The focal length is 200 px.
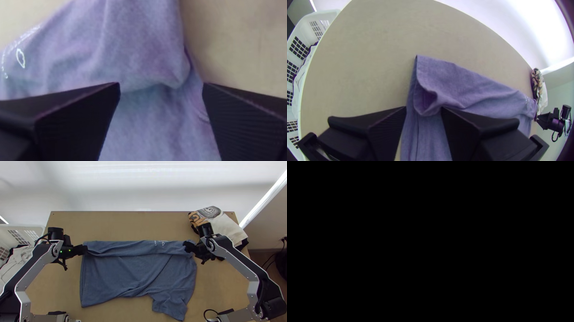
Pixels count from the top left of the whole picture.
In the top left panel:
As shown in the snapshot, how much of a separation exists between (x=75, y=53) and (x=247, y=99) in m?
0.14

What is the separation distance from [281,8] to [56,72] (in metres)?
0.21

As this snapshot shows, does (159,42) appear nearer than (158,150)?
Yes

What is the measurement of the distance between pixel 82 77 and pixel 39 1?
0.13m

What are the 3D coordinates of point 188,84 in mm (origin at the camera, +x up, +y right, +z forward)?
(-4, 37, 164)

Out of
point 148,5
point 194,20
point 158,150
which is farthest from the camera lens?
point 158,150

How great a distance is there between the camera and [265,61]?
0.470 ft

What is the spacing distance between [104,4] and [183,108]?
108 millimetres

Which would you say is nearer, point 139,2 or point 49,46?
point 139,2

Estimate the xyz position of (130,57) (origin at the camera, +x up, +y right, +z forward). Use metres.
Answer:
(0.016, -0.009, 0.138)

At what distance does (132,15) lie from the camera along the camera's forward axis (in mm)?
128

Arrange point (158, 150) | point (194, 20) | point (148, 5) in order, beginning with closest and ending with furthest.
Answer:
point (148, 5) < point (194, 20) < point (158, 150)

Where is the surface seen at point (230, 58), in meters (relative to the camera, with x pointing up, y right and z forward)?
(0.016, 0.072, 0.153)

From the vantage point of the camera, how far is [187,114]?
0.17m

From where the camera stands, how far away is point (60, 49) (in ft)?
0.55

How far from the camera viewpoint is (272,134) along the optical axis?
0.05m

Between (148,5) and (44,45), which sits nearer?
(148,5)

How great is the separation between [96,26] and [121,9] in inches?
1.20

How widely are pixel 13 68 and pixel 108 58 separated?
13.3 cm

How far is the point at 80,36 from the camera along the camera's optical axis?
157mm

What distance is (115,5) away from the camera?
5.02 inches

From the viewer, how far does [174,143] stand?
181 millimetres

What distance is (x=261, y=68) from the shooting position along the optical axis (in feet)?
0.48
